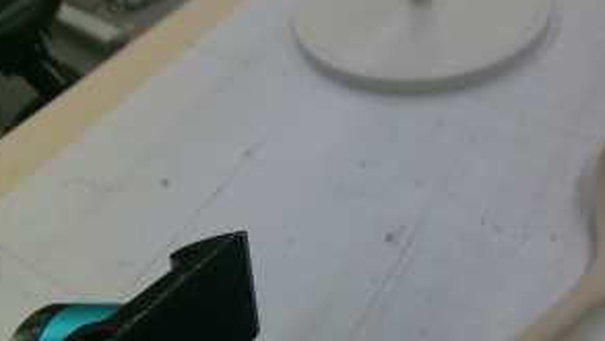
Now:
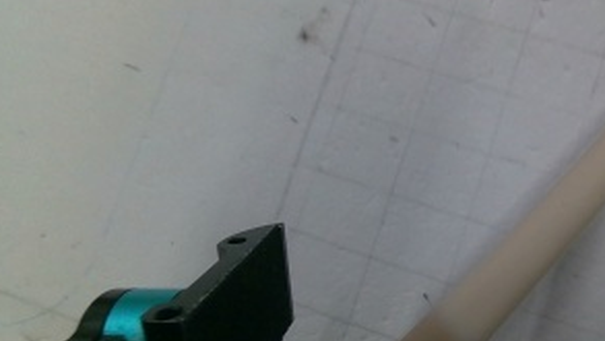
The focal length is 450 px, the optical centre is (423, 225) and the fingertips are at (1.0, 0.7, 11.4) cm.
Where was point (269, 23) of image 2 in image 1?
[371, 229]
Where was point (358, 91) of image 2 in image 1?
[414, 271]
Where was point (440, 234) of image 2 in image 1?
out of view
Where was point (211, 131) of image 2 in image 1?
[325, 280]
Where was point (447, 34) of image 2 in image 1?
[469, 248]
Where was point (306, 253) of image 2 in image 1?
out of view
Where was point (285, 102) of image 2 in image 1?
[371, 271]
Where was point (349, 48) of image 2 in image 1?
[413, 248]
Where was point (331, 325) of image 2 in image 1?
out of view
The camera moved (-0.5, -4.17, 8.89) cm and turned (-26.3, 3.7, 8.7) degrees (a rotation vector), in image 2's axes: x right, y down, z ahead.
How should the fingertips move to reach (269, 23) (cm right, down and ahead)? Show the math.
Same point in image 1: (371, 229)
Lens distortion: small
With the camera's turn undone = (371, 229) rotated by (26.3, -3.7, -8.7) degrees = (318, 19)
Parallax in x = 318 - 269 = 49 px
Pixels from centre = 318 - 423 = -105 px
Depth = (focal length × move right - pixels from centre × move ahead) / parallax = (450 × (-0.5) - (-105) × 8.89) / 49 = (-225 - (-933.45)) / 49 = 708.45 / 49 = 14.5 cm
Right of the camera = (x - centre x) × depth / focal length = (269 - 423) × 14.5 / 450 = -5.0 cm
Down from the camera = (y - centre y) × depth / focal length = (23 - 225) × 14.5 / 450 = -6.5 cm
Offset = (right, down, depth) - fingertips = (-5.0, -6.5, 14.5) - (1.0, 0.7, 11.4) = (-6.0, -7.2, 3.1) cm
Would the fingertips close on that exact spot? no
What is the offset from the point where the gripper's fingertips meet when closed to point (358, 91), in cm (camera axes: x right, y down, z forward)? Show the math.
Same point in image 1: (414, 271)
Lens distortion: small
With the camera's turn undone = (414, 271) rotated by (26.3, -3.7, -8.7) degrees = (374, 61)
Parallax in y = 61 - 91 = -30 px
Pixels from centre = 61 - 225 = -164 px
Depth = (focal length × move down - pixels from centre × move ahead) / parallax = (450 × (-4.17) - (-164) × 8.89) / (-30) = (-1876.5 - (-1457.96)) / (-30) = -418.54 / (-30) = 14.0 cm
Right of the camera = (x - centre x) × depth / focal length = (358 - 423) × 14.0 / 450 = -2.0 cm
Down from the camera = (y - centre y) × depth / focal length = (91 - 225) × 14.0 / 450 = -4.2 cm
Offset = (right, down, depth) - fingertips = (-2.0, -4.2, 14.0) - (1.0, 0.7, 11.4) = (-3.0, -4.9, 2.6) cm
Would the fingertips close on that exact spot? no
